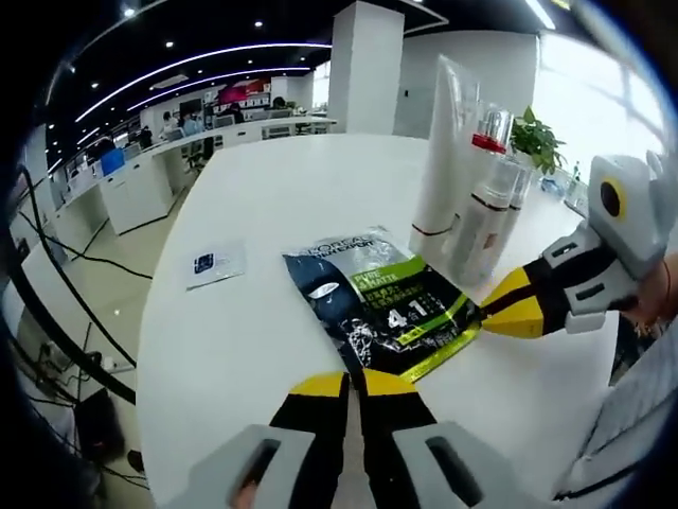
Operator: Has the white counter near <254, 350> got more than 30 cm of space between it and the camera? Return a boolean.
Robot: false
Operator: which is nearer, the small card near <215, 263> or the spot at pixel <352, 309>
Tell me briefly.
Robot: The spot at pixel <352, 309> is the nearer one.
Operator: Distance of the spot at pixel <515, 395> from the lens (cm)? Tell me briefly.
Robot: 10.7 cm, roughly.
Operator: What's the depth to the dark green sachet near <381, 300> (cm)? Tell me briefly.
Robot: About 16.7 cm from the camera.
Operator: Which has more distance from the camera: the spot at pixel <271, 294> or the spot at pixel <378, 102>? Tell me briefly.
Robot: The spot at pixel <378, 102>.
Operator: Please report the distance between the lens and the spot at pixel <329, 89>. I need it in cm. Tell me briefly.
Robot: I'd estimate 226.9 cm.
